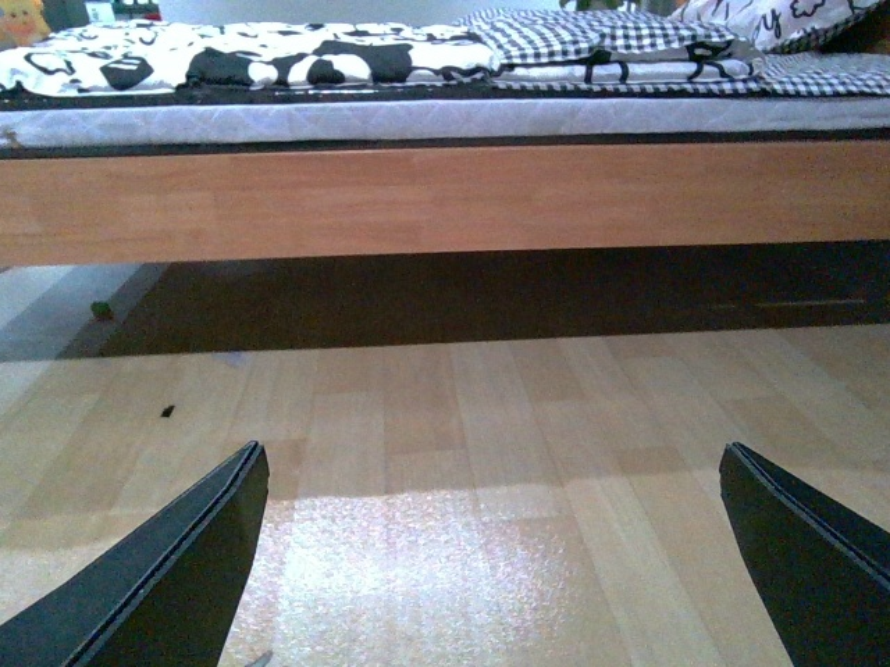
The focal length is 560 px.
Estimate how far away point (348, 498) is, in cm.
82.4
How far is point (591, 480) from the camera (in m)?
0.853
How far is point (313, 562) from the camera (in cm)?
72.1
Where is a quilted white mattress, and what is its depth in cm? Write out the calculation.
Pixel: (563, 117)
Opposite edges: (444, 100), (445, 137)
Apparent size = √((445 - 444)² + (137 - 100)²) = 37 px
Real size ≈ 5.4 cm
Depth = focal length · real size / apparent size = 560 · 5.4 / 37 = 81.7 cm
